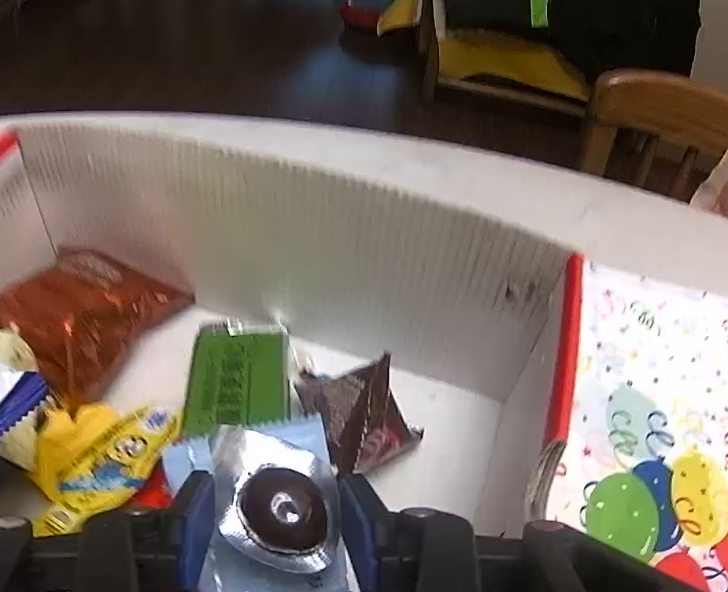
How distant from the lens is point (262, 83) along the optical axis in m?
2.002

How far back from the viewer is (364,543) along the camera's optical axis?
0.338ft

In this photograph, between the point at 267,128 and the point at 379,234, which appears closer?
the point at 379,234

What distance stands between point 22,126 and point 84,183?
0.154 feet

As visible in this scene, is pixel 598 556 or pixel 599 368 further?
pixel 599 368

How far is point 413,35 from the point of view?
6.600 ft

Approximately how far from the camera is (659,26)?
4.857 ft

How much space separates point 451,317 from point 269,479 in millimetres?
145

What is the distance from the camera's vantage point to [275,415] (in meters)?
0.239

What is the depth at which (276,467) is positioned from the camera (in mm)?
146

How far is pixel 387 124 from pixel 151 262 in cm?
163.7

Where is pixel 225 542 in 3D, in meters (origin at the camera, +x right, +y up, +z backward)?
(-0.045, -0.083, -0.181)

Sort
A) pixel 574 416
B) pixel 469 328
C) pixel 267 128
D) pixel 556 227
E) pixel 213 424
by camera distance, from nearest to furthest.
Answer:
pixel 213 424, pixel 469 328, pixel 574 416, pixel 556 227, pixel 267 128

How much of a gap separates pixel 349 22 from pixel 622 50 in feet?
4.011

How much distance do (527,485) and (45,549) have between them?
0.454 feet

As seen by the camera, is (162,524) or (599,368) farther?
(599,368)

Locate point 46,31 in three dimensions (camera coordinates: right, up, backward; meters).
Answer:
(-1.489, 1.348, -2.362)

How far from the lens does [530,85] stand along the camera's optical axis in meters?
1.782

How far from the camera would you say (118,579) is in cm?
6.7

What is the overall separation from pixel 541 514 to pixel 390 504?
4.45 inches

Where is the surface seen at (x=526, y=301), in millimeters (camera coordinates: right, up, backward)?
(70, -2, -248)

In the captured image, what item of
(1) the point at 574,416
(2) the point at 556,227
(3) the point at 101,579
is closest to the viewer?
(3) the point at 101,579

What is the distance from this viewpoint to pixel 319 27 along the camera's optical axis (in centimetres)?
237.5
